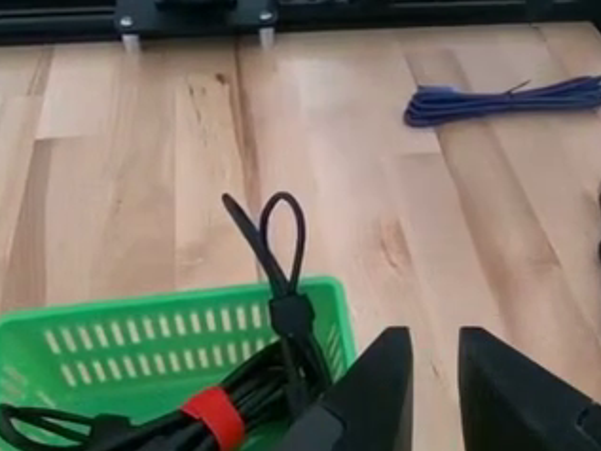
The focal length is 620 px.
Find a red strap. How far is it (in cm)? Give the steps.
Position in the image: (211, 408)
Edges: (198, 394), (240, 443)
Apparent span = √((240 − 198)² + (443 − 394)²) = 65 px
Physical span ≈ 2.7 cm
Depth = focal length × physical span ÷ apparent span = 620 × 2.7 ÷ 65 = 25.8 cm
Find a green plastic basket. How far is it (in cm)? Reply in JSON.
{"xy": [109, 357], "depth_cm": 28.8}
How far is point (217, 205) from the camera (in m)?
0.390
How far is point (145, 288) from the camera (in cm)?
34.5
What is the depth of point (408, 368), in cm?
8.8
